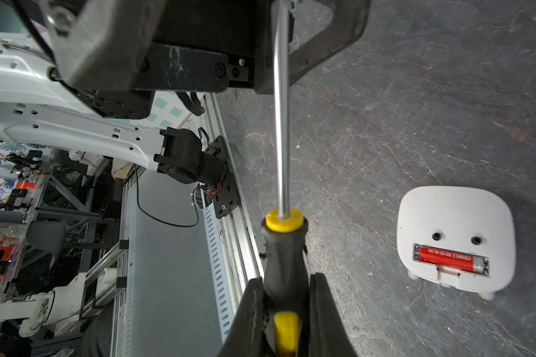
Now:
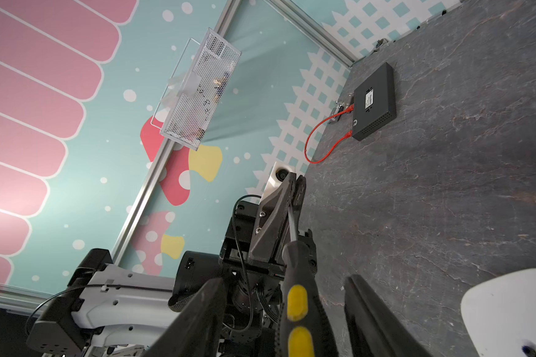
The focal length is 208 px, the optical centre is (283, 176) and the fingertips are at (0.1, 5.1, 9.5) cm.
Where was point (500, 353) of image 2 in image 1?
[415, 231]
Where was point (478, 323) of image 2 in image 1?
[413, 210]
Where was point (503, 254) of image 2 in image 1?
[457, 169]
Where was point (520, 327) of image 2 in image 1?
[442, 221]
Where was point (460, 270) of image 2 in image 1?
[413, 168]
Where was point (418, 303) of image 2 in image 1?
[362, 179]
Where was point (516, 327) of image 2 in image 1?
[438, 220]
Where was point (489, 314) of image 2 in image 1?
[424, 207]
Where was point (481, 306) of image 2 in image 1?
[423, 201]
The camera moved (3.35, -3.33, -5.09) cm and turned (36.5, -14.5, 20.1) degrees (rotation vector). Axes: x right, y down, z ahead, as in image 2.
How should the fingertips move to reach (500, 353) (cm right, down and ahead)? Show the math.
Same point in image 1: (415, 231)
Lens distortion: small
Corrected for the turn = (415, 231) rotated by (-36.5, 14.5, -20.1) degrees = (663, 363)
Parallax in x = 663 - 500 = 163 px
Pixels from centre = 663 - 283 = 380 px
Depth = (focal length · move right - pixels from centre · move ahead) / parallax = (208 · 3.35 - 380 · (-5.09)) / 163 = (696.8 - (-1934.2)) / 163 = 2631 / 163 = 16.1 cm
Right of the camera ≈ 16.8 cm
Down from the camera ≈ 12.9 cm
From the fingertips = (right, down, depth) - fingertips = (16.8, 12.9, 16.1) - (0.1, 5.1, 9.5) = (16.7, 7.8, 6.6) cm
Between the fingers? no
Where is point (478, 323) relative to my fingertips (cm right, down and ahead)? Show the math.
Same point in image 1: (413, 210)
Lens distortion: small
Corrected for the turn = (413, 210) rotated by (-36.5, 14.5, -20.1) degrees = (611, 318)
Parallax in x = 611 - 478 = 133 px
Pixels from centre = 611 - 283 = 328 px
Depth = (focal length · move right - pixels from centre · move ahead) / parallax = (208 · 3.35 - 328 · (-5.09)) / 133 = (696.8 - (-1669.52)) / 133 = 2366.32 / 133 = 17.8 cm
Right of the camera ≈ 16.8 cm
Down from the camera ≈ 11.8 cm
From the fingertips = (right, down, depth) - fingertips = (16.8, 11.8, 17.8) - (0.1, 5.1, 9.5) = (16.7, 6.7, 8.3) cm
Between the fingers? no
